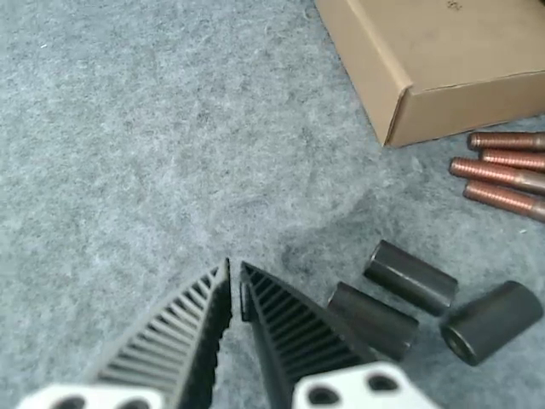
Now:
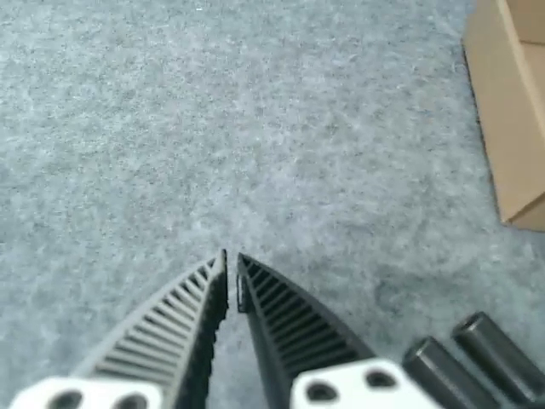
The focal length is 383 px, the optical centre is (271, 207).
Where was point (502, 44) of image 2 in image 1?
out of view
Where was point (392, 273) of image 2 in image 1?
[293, 234]
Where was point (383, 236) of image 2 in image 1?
[277, 202]
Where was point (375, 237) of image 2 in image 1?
[269, 206]
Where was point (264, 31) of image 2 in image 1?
[114, 45]
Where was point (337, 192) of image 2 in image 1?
[222, 176]
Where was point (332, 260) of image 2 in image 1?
[234, 244]
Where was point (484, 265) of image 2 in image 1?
[379, 193]
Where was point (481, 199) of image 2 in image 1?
[361, 132]
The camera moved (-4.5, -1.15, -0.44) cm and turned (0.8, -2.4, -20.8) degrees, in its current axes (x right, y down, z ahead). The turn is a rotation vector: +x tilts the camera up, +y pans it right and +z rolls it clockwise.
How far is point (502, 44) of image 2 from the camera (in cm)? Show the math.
Match in image 1: out of view, so can't triangulate
Depth by eye ≈ 21.6 cm
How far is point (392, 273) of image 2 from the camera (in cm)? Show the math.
Match in image 1: (293, 234)
Lens distortion: small
Corrected for the turn = (293, 234) rotated by (-0.8, 2.4, 20.8) degrees = (297, 248)
Disparity in x = 297 − 392 = -95 px
Pixels from centre = 297 − 271 = 26 px
Depth = (focal length × move right − pixels from centre × move ahead) ÷ disparity = (383 × (-4.5) − 26 × (-0.44)) ÷ (-95) = (-1723.5 − (-11.44)) ÷ (-95) = -1712.06 ÷ (-95) = 18.0 cm
